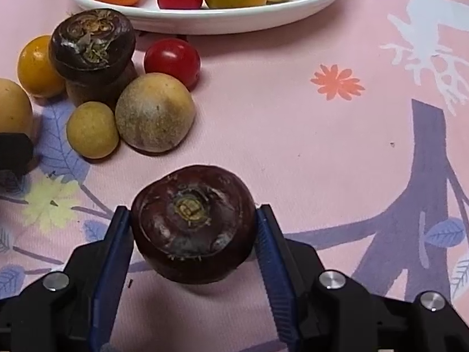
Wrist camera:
Question: Suppose scene points in front of the lens get negative z values. Which object's z is the maximum of the two, the dark purple fruit at 195,218 or the red tomato at 173,57?
Answer: the dark purple fruit

Question: With one ping from a sonar on the camera, would it pick up the echo off the red tomato at 173,57 after the one off the dark purple fruit at 195,218?
Answer: yes

